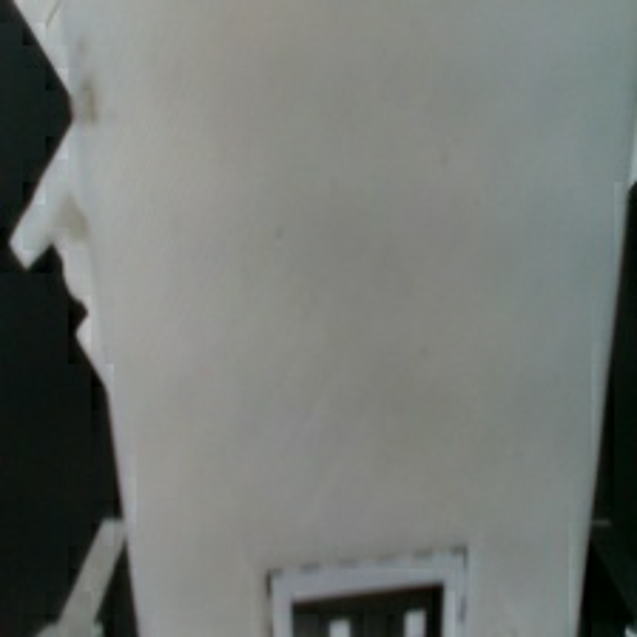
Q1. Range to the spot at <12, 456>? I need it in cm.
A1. 23.7 cm

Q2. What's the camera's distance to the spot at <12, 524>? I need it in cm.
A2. 24.5 cm

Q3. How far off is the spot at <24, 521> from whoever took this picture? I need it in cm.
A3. 24.5 cm

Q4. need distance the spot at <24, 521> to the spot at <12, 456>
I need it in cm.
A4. 2.3 cm

